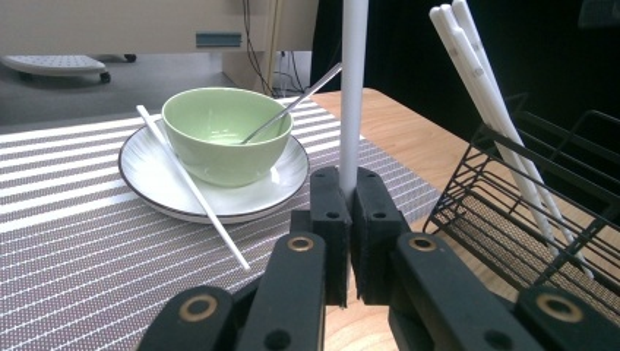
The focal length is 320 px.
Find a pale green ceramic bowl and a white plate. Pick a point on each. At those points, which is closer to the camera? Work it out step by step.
Pale green ceramic bowl: pixel (212, 116), depth ~ 34.5 cm
White plate: pixel (242, 204), depth ~ 30.0 cm
Compare the depths: 30.0 < 34.5
Answer: white plate
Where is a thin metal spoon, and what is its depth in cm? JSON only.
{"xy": [329, 75], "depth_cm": 32.3}
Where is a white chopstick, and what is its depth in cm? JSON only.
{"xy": [142, 111], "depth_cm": 33.5}
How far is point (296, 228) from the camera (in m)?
0.084
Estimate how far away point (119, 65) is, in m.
1.861
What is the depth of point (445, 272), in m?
0.062
